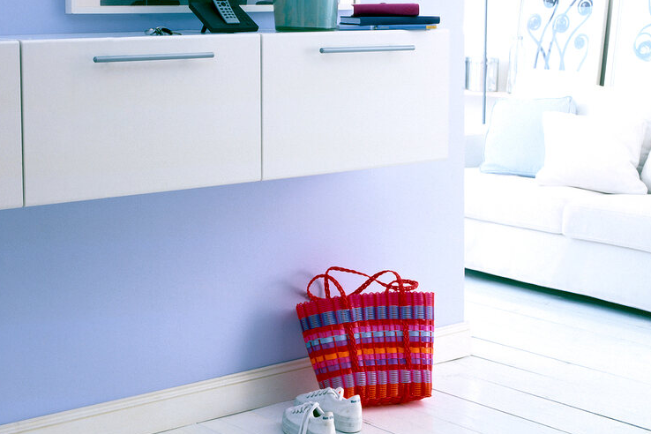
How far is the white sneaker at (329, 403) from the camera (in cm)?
261.7
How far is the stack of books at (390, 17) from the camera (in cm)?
263.7
